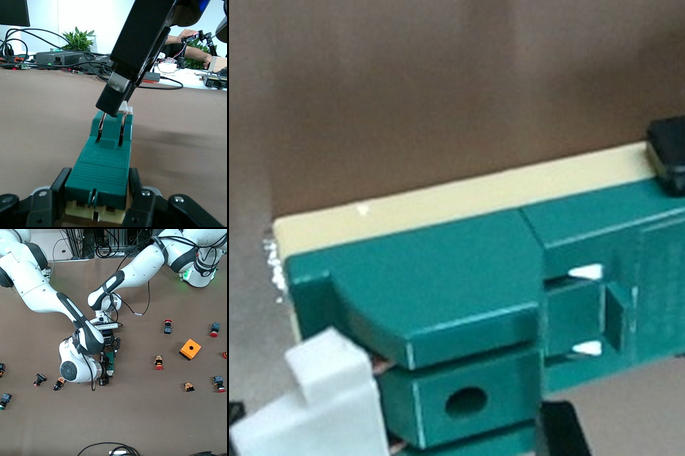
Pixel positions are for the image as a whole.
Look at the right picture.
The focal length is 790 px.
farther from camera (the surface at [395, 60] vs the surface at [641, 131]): The surface at [641, 131].
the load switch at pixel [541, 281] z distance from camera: 162 mm.
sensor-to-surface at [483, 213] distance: 178 mm.
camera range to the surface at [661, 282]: 185 mm.
